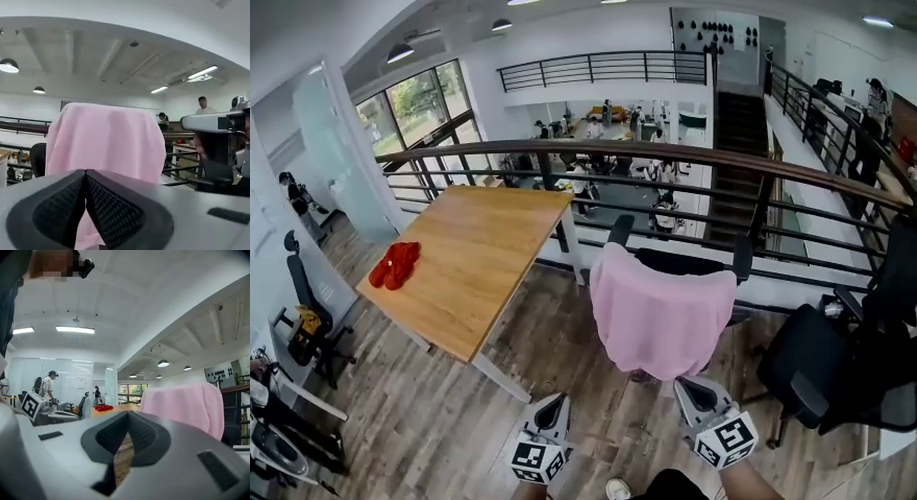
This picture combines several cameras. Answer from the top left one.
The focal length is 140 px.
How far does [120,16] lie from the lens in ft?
4.560

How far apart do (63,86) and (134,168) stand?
7527 millimetres

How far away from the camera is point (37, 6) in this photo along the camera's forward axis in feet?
3.311

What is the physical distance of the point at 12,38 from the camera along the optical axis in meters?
2.974

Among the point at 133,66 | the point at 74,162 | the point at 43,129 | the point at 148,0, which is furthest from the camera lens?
the point at 133,66

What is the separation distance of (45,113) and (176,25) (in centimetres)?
702.8

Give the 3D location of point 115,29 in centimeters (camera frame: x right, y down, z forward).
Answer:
(-5.5, -113.8, 144.5)

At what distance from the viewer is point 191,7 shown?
1.923 m

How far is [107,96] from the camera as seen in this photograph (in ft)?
25.412

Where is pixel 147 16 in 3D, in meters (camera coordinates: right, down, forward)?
(0.370, -1.383, 1.536)

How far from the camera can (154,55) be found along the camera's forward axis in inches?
194.91

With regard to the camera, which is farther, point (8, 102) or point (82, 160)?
point (8, 102)

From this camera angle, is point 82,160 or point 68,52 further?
point 68,52

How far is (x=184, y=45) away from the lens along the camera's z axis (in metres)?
1.812

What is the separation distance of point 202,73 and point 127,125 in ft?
19.358

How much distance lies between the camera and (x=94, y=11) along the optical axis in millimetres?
1270

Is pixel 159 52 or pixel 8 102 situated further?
pixel 8 102

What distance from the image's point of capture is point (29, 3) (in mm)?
973

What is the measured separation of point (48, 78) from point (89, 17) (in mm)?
6511

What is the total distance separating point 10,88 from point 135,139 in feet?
26.221

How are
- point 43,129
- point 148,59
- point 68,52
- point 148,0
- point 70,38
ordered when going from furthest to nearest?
point 148,59, point 68,52, point 70,38, point 148,0, point 43,129

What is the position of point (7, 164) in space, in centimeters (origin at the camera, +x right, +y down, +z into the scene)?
(-100.1, 39.7, 92.7)

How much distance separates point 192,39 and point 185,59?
12.753 ft
